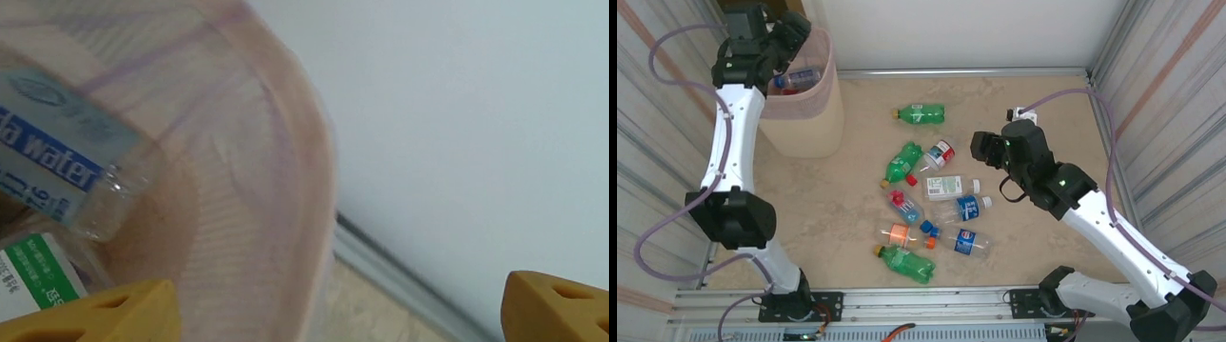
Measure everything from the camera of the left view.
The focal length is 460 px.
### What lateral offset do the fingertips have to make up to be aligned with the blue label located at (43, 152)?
14.8 cm to the left

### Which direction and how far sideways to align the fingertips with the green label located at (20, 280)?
16.8 cm to the left

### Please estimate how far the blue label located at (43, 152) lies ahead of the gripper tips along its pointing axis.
around 13.0 cm

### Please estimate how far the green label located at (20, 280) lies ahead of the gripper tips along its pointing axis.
around 11.0 cm

